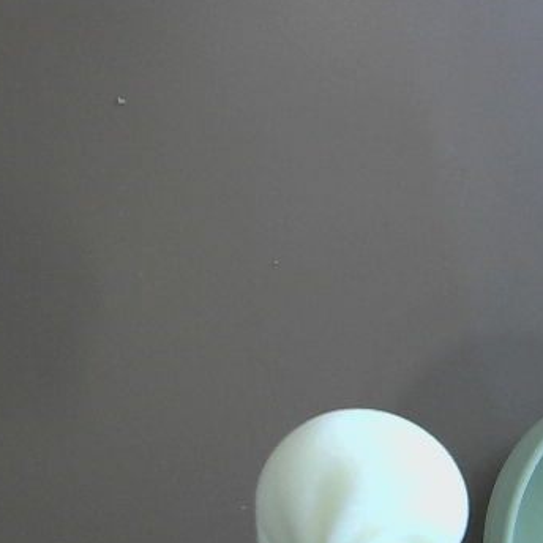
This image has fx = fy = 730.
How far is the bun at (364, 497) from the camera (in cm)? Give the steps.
Actual size ≈ 3.7 cm
Edge pixels: (256, 497), (468, 497)
Size in pixels = 468 - 256 = 212 px
Distance from the camera = focal length × actual size / size in pixels = 730 × 3.7 / 212 = 12.7 cm
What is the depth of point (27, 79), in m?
0.304
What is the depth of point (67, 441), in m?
0.282
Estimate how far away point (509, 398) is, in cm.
32.6
